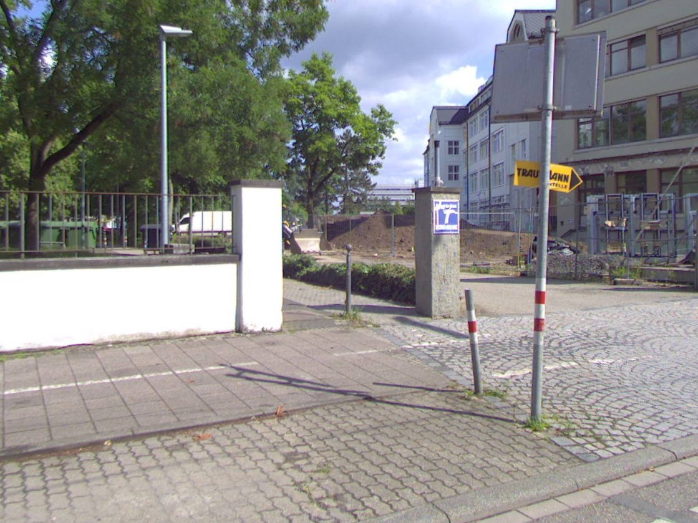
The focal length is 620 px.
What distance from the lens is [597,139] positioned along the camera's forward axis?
144ft

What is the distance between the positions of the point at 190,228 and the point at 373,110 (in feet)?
105

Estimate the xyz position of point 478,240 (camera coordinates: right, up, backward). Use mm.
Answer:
(6842, 1113, -32894)

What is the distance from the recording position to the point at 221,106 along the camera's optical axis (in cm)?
1353

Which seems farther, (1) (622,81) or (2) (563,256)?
(1) (622,81)

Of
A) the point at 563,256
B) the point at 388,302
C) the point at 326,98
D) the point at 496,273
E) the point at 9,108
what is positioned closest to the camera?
the point at 388,302

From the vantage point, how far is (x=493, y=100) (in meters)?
5.18

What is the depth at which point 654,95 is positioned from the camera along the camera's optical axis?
36098 mm

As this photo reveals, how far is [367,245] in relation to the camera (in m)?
35.0

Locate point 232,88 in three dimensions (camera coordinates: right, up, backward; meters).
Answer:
(-2.64, 3.79, -13.78)

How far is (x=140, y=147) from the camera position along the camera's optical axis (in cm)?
2158

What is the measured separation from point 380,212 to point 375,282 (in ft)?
62.1

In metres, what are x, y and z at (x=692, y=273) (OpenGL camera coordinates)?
(8.10, -0.26, -14.90)

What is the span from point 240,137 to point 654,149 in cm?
3047

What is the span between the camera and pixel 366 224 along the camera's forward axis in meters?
36.9

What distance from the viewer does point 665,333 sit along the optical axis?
28.8 ft

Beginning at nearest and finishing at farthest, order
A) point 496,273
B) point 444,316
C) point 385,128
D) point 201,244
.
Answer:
point 201,244
point 444,316
point 496,273
point 385,128

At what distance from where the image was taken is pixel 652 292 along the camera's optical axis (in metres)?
13.0

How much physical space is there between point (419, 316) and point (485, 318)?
0.98 metres

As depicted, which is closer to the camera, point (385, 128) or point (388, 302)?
point (388, 302)

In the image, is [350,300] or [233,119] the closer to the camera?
[350,300]

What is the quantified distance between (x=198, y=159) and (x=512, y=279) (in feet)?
37.2

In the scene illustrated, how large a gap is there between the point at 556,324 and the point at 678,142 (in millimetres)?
31037
